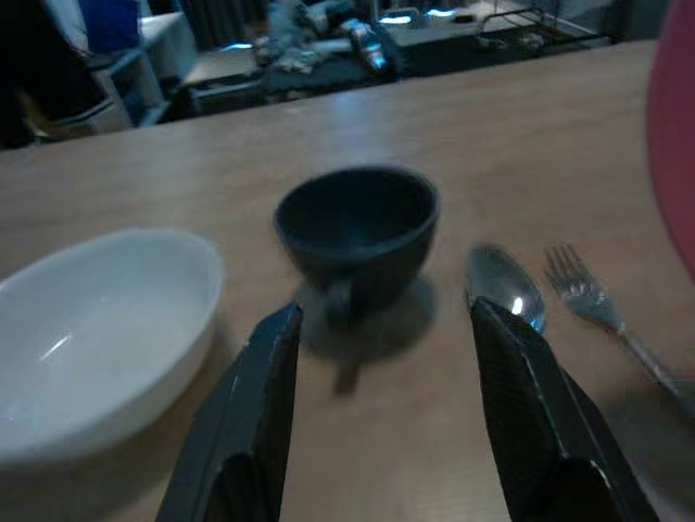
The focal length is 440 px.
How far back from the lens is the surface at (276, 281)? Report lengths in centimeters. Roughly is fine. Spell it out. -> twenty-nine centimetres
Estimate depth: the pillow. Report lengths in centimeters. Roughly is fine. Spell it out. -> not in the image
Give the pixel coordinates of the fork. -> (588, 299)
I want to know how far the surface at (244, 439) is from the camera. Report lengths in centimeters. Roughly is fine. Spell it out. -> seven centimetres
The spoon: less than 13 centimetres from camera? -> no
